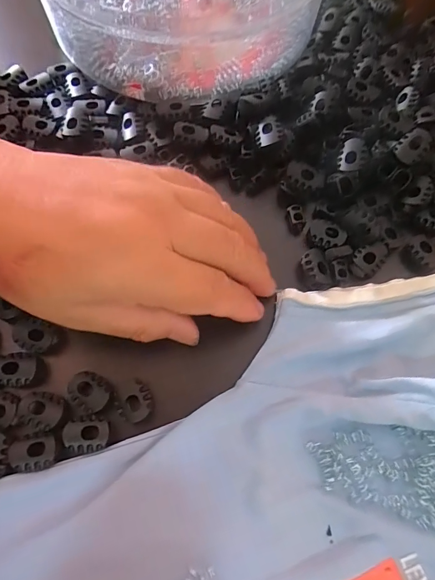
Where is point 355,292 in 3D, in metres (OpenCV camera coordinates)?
(0.078, 0.001, 0.212)

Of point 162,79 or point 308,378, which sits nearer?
point 308,378

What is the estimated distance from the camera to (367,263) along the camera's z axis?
8.48 inches

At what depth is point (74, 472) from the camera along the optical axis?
0.574ft

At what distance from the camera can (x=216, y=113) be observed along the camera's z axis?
0.238 meters

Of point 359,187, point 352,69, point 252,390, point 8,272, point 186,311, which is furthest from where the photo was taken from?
point 352,69

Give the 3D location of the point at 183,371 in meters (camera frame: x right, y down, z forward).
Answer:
(-0.020, 0.049, 0.225)

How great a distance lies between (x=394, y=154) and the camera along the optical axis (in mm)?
221

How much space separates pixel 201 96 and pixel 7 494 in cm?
24.6

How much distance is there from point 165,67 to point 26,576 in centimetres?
27.7

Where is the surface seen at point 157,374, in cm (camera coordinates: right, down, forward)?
(-3.6, 5.0, 22.4)

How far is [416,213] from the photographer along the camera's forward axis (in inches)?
8.82

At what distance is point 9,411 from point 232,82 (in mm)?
230

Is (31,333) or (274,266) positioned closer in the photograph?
(31,333)

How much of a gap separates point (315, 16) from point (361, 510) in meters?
0.311

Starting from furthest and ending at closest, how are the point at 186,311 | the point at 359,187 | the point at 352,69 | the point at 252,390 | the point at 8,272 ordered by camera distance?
the point at 352,69
the point at 359,187
the point at 252,390
the point at 186,311
the point at 8,272

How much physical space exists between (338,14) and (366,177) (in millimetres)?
143

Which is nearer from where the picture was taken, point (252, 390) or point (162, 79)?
point (252, 390)

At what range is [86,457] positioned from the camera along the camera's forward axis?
179mm

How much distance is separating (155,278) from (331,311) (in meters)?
0.108

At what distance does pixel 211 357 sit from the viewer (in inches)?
8.89

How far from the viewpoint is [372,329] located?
20.3 cm

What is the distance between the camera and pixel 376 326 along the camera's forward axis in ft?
0.668
